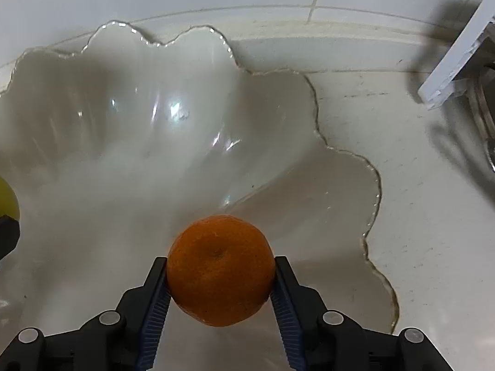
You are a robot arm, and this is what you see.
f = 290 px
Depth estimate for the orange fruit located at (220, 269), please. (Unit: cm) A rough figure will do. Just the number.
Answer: 10
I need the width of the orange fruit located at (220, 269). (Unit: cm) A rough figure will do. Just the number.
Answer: 4
